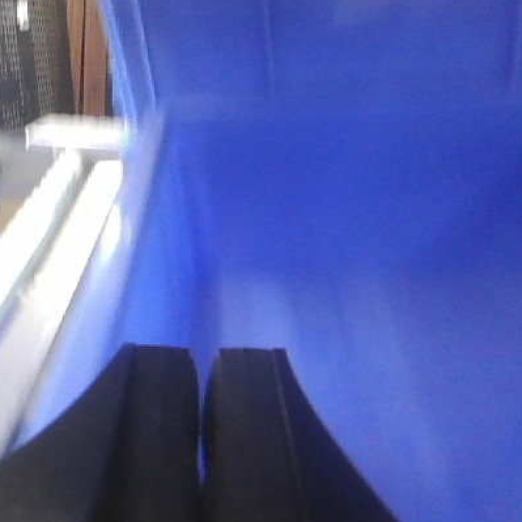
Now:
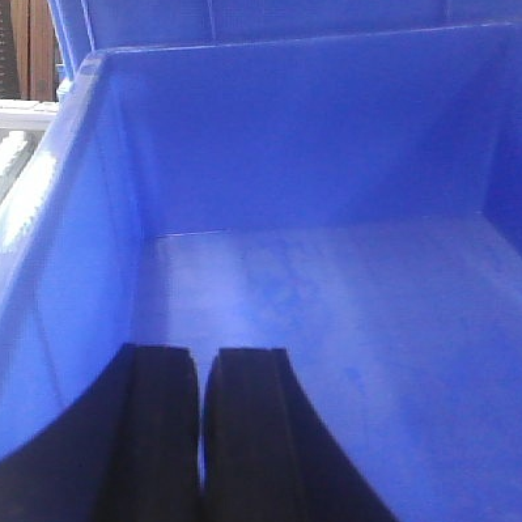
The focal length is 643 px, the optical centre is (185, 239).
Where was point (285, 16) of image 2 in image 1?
[348, 69]
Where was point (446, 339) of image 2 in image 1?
[503, 412]
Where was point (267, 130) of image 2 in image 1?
[325, 182]
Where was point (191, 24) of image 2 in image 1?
[252, 76]
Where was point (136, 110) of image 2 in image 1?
[195, 159]
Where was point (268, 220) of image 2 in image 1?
[322, 269]
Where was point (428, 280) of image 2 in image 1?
[486, 344]
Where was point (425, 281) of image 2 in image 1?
[483, 345]
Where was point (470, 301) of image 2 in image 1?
out of view
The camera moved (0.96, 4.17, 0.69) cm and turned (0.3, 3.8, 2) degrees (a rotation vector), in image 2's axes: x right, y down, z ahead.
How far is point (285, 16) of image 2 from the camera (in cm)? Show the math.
Match in image 1: (348, 69)
Lens distortion: small
Corrected for the turn = (348, 69) rotated by (-0.3, -3.8, -2) degrees = (297, 70)
Disparity in y = 70 - 16 = 54 px
Pixels from centre = 70 - 239 = -169 px
Depth = (focal length × move down - pixels from centre × move ahead) / disparity = (643 × 4.17 - (-169) × 0.69) / 54 = (2681.31 - (-116.61)) / 54 = 2797.92 / 54 = 51.8 cm
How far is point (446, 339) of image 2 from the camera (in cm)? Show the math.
Match in image 1: (503, 412)
Lens distortion: small
Corrected for the turn = (503, 412) rotated by (-0.3, -3.8, -2) degrees = (458, 400)
Disparity in y = 400 - 339 = 61 px
Pixels from centre = 400 - 239 = 161 px
Depth = (focal length × move down - pixels from centre × move ahead) / disparity = (643 × 4.17 - 161 × 0.69) / 61 = (2681.31 - 111.09) / 61 = 2570.22 / 61 = 42.1 cm
